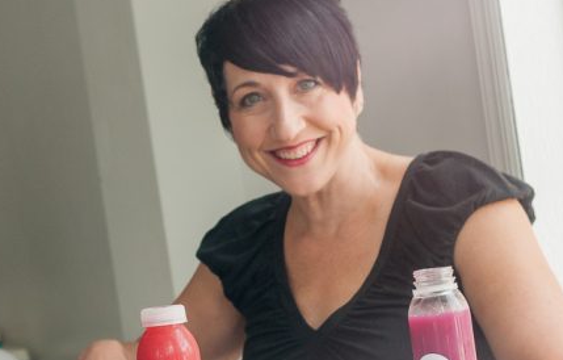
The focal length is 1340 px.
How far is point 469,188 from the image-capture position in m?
1.79

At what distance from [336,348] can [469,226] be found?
0.24 metres

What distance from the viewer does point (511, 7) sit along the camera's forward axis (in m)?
2.24

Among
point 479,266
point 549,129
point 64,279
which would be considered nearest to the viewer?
point 479,266

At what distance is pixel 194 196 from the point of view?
10.2 ft

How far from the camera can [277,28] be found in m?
1.91

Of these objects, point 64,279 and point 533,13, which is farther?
point 64,279

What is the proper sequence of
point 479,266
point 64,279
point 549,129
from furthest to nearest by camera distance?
point 64,279
point 549,129
point 479,266

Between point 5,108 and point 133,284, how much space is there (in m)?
1.03

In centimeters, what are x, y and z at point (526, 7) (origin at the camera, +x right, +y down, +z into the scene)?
(40, -28, 224)

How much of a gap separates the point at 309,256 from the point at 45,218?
6.93 ft

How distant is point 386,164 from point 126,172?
140cm

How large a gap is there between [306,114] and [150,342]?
663 millimetres

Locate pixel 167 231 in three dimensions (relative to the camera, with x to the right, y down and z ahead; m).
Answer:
(-0.26, 0.12, 3.08)

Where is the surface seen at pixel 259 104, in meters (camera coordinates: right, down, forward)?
(-0.03, -0.11, 1.94)

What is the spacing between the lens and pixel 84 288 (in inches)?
145

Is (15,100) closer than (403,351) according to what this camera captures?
No

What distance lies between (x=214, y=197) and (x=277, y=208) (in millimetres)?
1074

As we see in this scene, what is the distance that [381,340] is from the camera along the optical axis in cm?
177

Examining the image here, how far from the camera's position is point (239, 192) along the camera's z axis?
3.17 m

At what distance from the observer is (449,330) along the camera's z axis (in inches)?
50.2

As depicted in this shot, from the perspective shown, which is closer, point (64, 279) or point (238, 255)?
point (238, 255)

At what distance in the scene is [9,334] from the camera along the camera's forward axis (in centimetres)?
442
